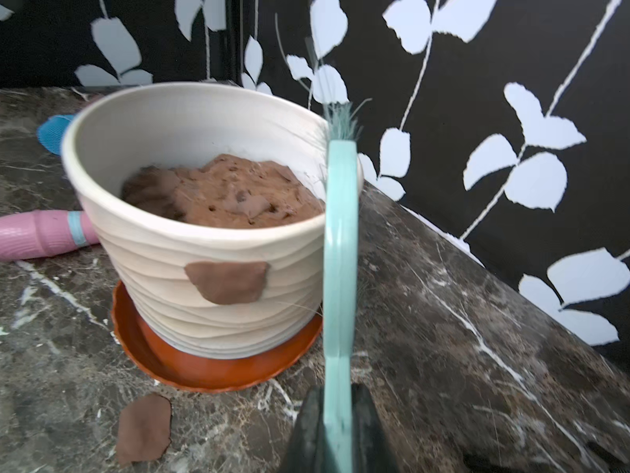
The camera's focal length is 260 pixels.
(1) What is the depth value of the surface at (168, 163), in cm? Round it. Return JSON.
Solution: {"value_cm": 28}
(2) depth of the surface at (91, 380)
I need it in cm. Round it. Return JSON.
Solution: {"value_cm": 24}
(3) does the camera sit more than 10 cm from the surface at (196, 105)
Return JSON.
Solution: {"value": true}
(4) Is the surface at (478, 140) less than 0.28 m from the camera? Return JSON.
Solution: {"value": false}
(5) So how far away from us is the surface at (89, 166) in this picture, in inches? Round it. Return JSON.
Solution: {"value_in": 7}
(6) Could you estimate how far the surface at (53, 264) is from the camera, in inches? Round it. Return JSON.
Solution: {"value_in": 12}
